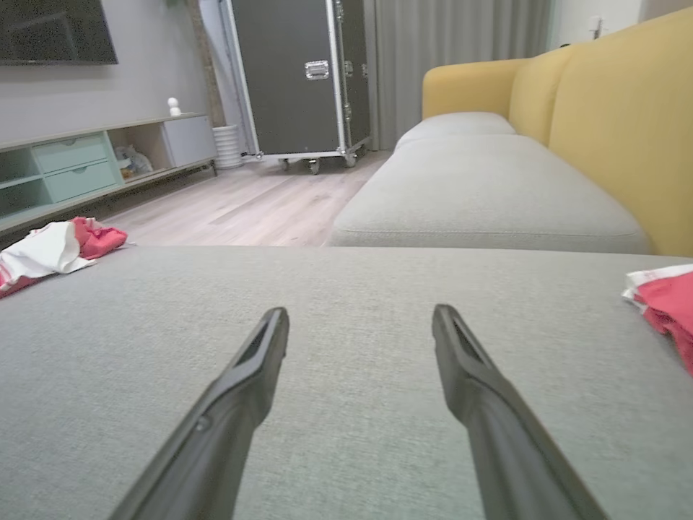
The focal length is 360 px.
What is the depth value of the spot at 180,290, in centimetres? 38.3 cm.
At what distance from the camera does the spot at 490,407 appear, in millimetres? 68 mm.
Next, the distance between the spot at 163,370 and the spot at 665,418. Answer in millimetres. 332 mm.
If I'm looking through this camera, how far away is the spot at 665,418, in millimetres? 188 mm.
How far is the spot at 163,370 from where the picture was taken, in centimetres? 26.6 cm.
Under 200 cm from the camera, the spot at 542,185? Yes.
